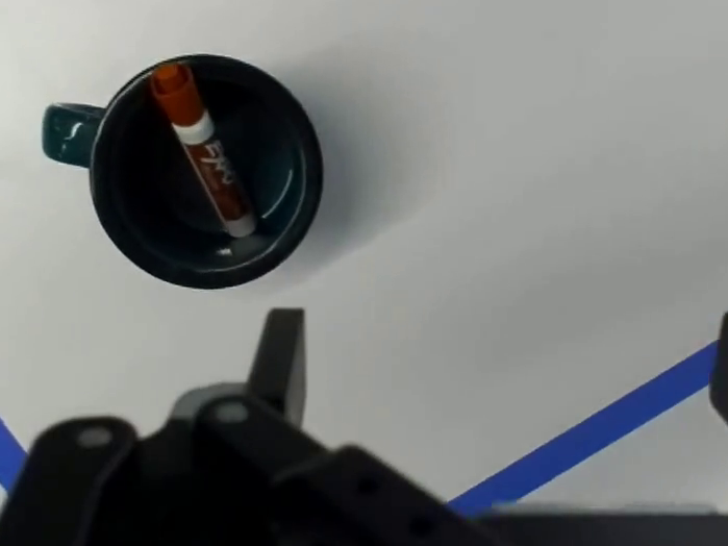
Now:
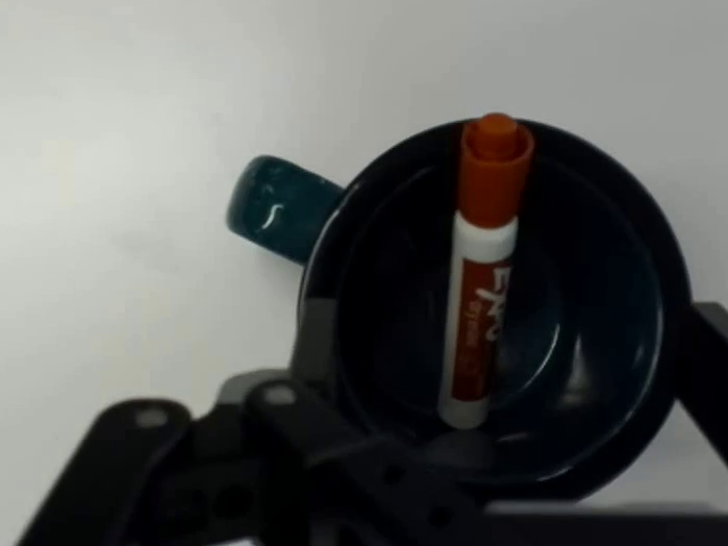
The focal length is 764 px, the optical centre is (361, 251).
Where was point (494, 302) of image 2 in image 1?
[216, 163]
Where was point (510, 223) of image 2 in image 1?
[202, 119]
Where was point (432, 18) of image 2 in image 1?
out of view
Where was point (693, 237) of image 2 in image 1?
[374, 72]
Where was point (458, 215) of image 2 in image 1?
[171, 121]
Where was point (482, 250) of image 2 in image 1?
[192, 137]
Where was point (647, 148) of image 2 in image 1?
[330, 18]
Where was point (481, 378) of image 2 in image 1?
[236, 206]
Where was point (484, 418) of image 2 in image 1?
[254, 227]
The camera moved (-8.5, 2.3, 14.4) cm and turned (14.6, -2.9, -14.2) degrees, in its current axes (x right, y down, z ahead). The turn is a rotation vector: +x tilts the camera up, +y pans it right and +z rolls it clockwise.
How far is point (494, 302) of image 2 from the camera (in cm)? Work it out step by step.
Same point in image 1: (216, 163)
Lens distortion: small
Without the rotation = (216, 163) rotated by (-14.6, 2.9, 14.2) degrees = (258, 329)
Disparity in x = 258 − 494 = -236 px
Pixels from centre = 258 − 361 = -103 px
Depth = (focal length × move right − pixels from centre × move ahead) / disparity = (764 × (-8.5) − (-103) × 14.4) / (-236) = (-6494 − (-1483.2)) / (-236) = -5010.8 / (-236) = 21.2 cm
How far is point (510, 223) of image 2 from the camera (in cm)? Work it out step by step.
Same point in image 1: (202, 119)
Lens distortion: small
Without the rotation = (202, 119) rotated by (-14.6, 2.9, 14.2) degrees = (257, 284)
Disparity in x = 257 − 510 = -253 px
Pixels from centre = 257 − 361 = -104 px
Depth = (focal length × move right − pixels from centre × move ahead) / disparity = (764 × (-8.5) − (-104) × 14.4) / (-253) = (-6494 − (-1497.6)) / (-253) = -4996.4 / (-253) = 19.7 cm
